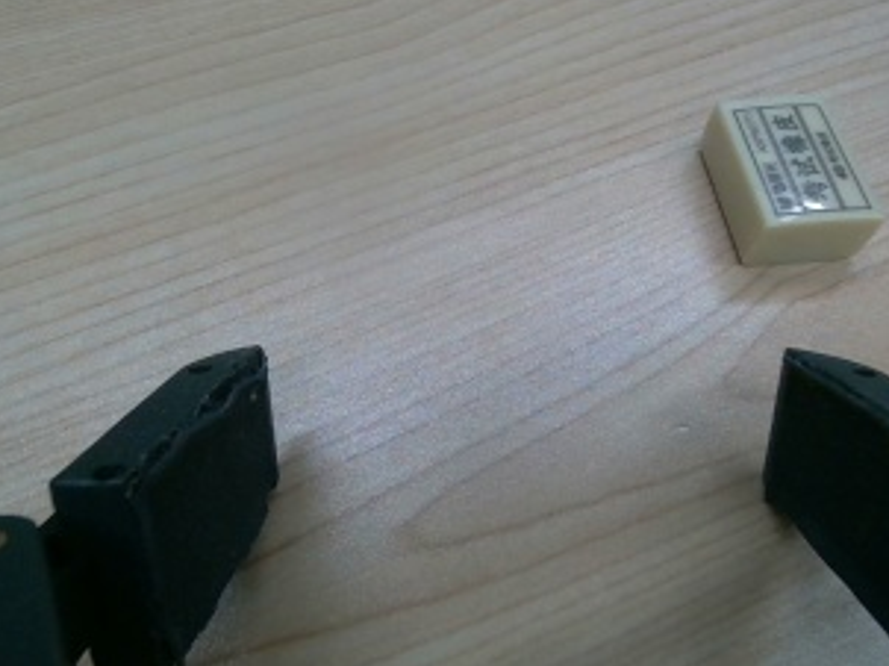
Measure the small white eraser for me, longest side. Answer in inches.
1.3 in
